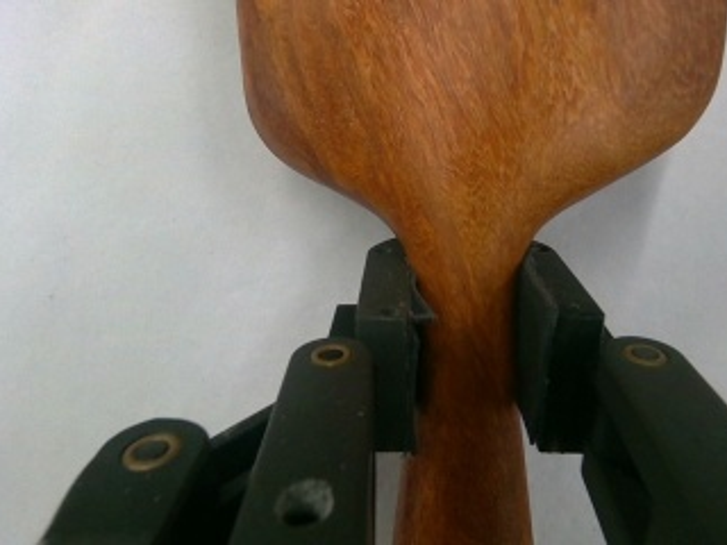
In this image, which is closer: the point at 316,239 or the point at 323,76?
Options: the point at 323,76 | the point at 316,239
-> the point at 323,76
Depth check: which is nearer the camera, the point at 92,26 or the point at 464,502?
Options: the point at 464,502 | the point at 92,26
-> the point at 464,502
Estimate the real-world distance between the point at 92,26 and the point at 671,359.
Options: 30.7 cm | 10.3 cm | 14.8 cm | 21.3 cm
-> 14.8 cm
does the point at 671,359 exceed 4 cm in distance from the camera
Options: Yes | No
-> Yes
Tell me the distance between the camera and the point at 550,126.
Options: 35.4 cm | 7.4 cm | 16.2 cm
-> 7.4 cm
Give me the range from the camera to the point at 544,141.
Options: 4.4 cm | 2.6 cm | 1.6 cm | 7.5 cm
-> 7.5 cm
Please determine how far apart the point at 550,126 and the point at 316,239 are.
Options: 1.9 cm | 1.1 cm | 3.4 cm | 6.1 cm
-> 6.1 cm
